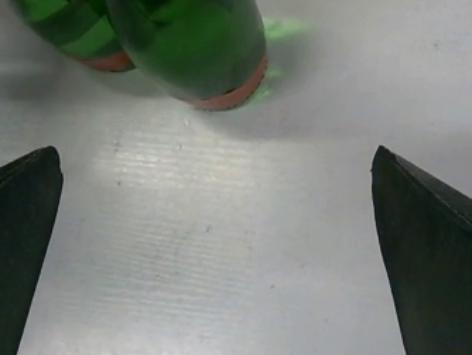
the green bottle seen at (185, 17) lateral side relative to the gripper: left
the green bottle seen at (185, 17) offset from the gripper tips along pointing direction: 3.4 inches
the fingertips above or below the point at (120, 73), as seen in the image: below
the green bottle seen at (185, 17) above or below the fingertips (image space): above
